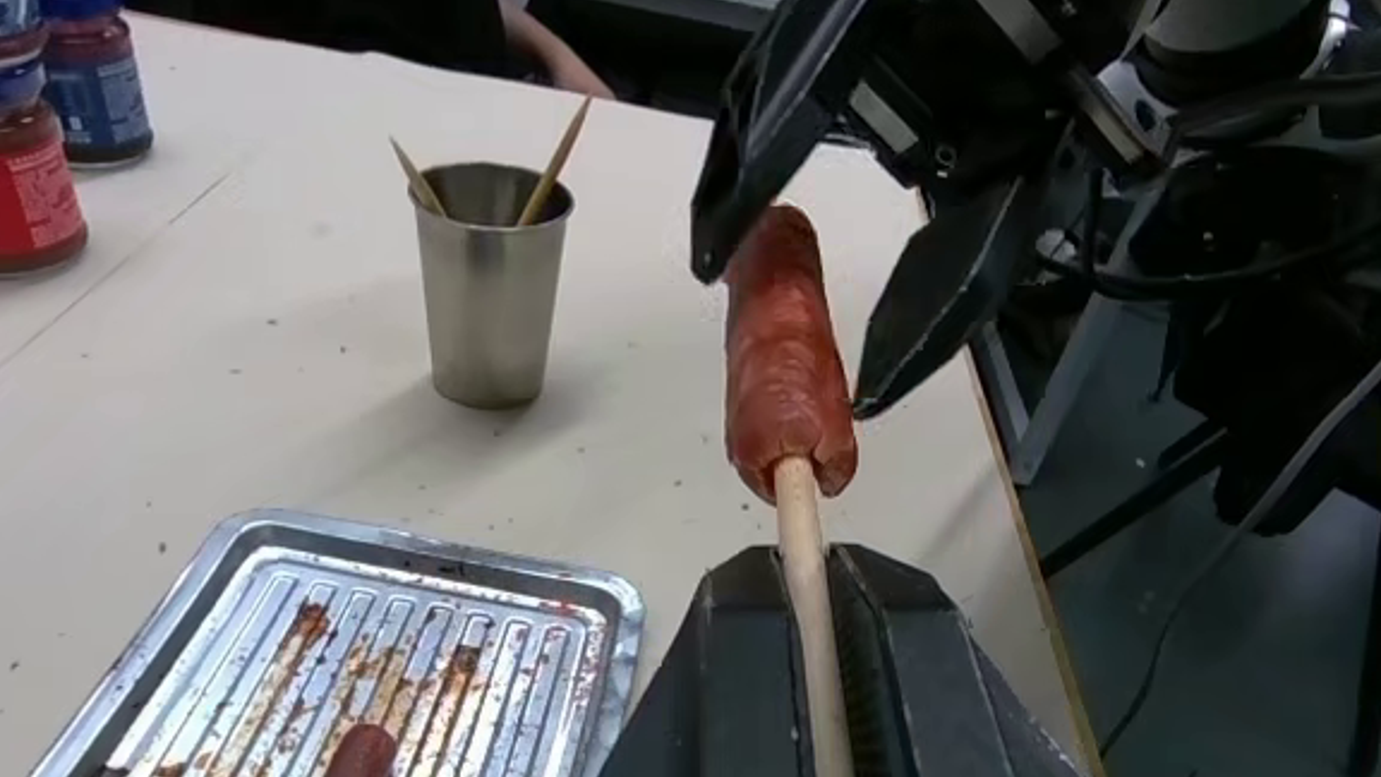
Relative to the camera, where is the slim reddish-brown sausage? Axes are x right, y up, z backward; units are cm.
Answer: [0.8, 1.5, -12.3]
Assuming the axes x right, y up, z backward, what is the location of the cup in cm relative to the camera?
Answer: [-9.6, 9.9, -38.4]
